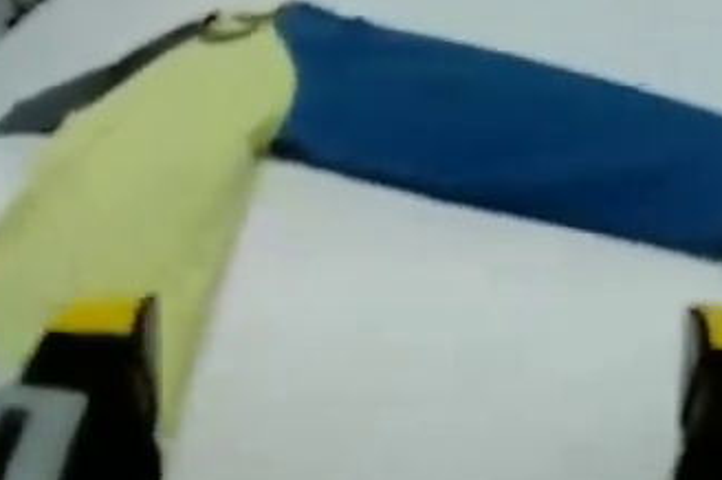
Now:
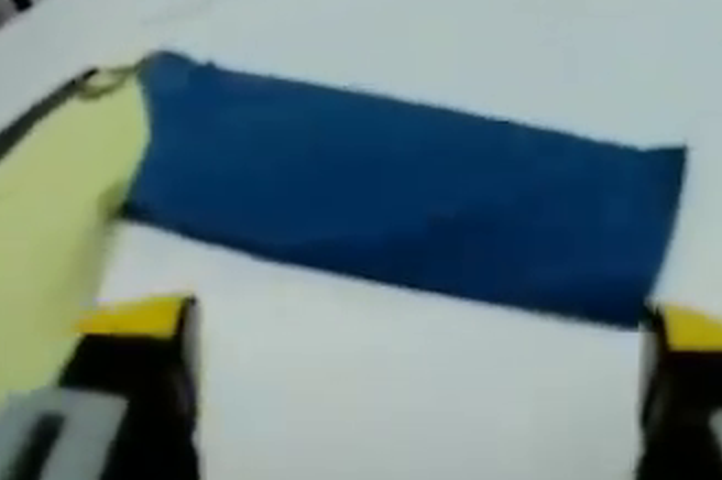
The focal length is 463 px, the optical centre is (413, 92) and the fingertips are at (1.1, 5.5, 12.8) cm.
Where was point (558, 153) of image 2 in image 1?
[696, 127]
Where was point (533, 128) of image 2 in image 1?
[674, 103]
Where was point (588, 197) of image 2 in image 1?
out of view
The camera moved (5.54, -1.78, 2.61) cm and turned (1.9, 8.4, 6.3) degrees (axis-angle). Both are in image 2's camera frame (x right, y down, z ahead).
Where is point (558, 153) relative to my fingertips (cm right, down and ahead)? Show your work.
Match in image 1: (696, 127)
Lens distortion: too large to triangulate
Estimated depth ≈ 20.6 cm
Right of the camera ≈ 6.7 cm
Down from the camera ≈ 2.8 cm
From the fingertips = (right, down, depth) − fingertips = (6.7, 2.8, 20.6) − (1.1, 5.5, 12.8) = (5.6, -2.7, 7.8) cm
Would closing now pinch that exact spot? no
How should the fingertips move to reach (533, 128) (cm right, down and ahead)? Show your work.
Match in image 1: (674, 103)
Lens distortion: too large to triangulate
Estimated depth ≈ 22.2 cm
Right of the camera ≈ 5.9 cm
Down from the camera ≈ 1.8 cm
From the fingertips = (right, down, depth) − fingertips = (5.9, 1.8, 22.2) − (1.1, 5.5, 12.8) = (4.8, -3.7, 9.4) cm
Would closing now pinch that exact spot? no
